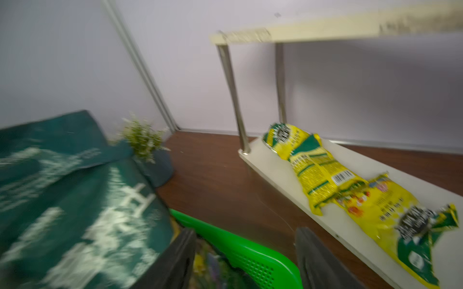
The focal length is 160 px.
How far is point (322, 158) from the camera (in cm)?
34.6
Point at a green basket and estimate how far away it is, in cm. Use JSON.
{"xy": [274, 272], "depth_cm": 22.6}
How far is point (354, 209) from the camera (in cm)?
27.7
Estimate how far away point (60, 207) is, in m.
0.146
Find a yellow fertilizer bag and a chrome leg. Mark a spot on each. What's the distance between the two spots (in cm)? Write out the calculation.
Yellow fertilizer bag: pixel (325, 178), depth ≈ 31.1 cm
Chrome leg: pixel (224, 52), depth ≈ 32.4 cm
Difference across the image ≈ 30.3 cm
Depth difference = 32.4 − 31.1 = 1.3 cm
Total distance = √(difference across the image² + depth difference²) = √(30.3² + 1.3²) = 30.3 cm
